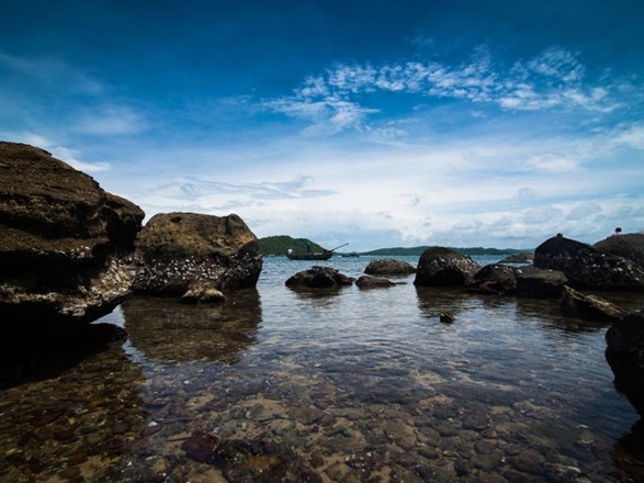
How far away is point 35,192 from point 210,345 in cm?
567

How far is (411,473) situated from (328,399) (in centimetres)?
231

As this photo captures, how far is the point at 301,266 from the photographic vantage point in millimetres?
68528

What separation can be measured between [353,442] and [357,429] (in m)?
0.36

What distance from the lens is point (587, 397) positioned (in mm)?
6456

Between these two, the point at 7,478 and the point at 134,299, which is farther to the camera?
the point at 134,299

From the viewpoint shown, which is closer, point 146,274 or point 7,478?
point 7,478

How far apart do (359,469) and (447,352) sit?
5562 millimetres

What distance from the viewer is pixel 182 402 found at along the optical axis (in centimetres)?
621

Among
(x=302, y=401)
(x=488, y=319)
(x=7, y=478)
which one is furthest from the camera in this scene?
(x=488, y=319)

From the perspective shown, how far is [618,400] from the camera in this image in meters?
6.36

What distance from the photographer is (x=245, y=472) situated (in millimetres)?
4315

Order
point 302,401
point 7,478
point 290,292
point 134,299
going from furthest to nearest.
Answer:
point 290,292 → point 134,299 → point 302,401 → point 7,478

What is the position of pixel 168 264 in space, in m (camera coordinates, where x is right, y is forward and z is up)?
(-9.19, 20.64, -1.37)

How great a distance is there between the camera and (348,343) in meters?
10.4

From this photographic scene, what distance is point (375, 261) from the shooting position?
42.7 meters

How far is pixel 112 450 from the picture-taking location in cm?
468

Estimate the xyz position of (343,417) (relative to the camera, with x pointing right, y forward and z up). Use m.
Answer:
(0.35, 5.75, -2.90)

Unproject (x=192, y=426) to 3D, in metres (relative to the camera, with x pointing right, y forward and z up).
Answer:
(-2.01, 5.37, -2.87)

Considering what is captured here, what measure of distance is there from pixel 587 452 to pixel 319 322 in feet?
31.6

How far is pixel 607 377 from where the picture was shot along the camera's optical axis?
24.5 feet

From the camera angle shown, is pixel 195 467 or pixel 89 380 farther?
pixel 89 380

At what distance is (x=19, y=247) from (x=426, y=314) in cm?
1357
